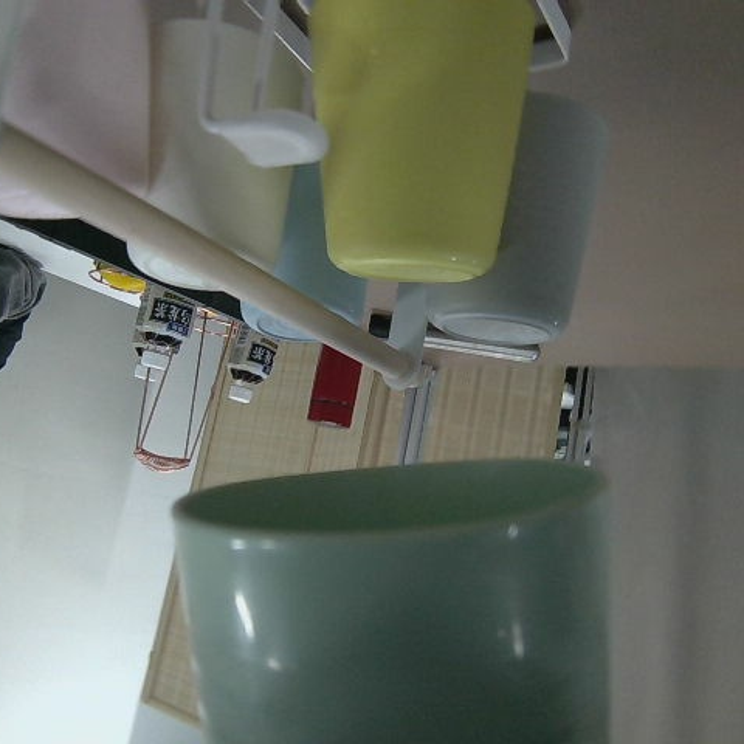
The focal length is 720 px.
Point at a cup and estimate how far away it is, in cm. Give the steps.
Pixel: (520, 306)
Endpoints: (477, 342), (596, 115)
Size in the image = √((596 − 477)² + (342 − 115)²) = 256 px
True size ≈ 10.1 cm
Distance = focal length × true size ÷ size in the image = 720 × 10.1 ÷ 256 = 28.4 cm
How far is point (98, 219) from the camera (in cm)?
20.1
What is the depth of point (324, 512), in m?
0.219
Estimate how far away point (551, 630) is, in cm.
13.8
